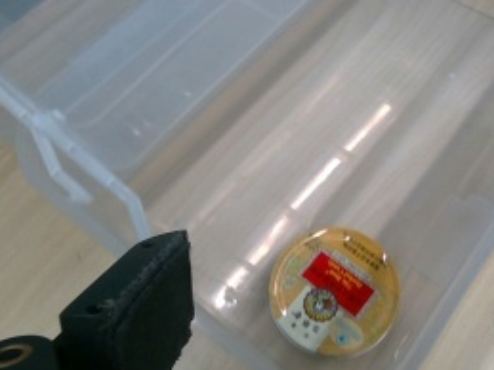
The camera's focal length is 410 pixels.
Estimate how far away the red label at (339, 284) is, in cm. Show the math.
Real size ≈ 3.6 cm
Edges: (311, 262), (365, 304)
Size in the image = sqrt((365 - 311)^2 + (304 - 262)^2) = 68 px
Depth = focal length * real size / size in the image = 410 * 3.6 / 68 = 21.7 cm
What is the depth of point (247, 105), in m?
0.298
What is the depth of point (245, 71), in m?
0.310
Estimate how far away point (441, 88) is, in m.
0.301
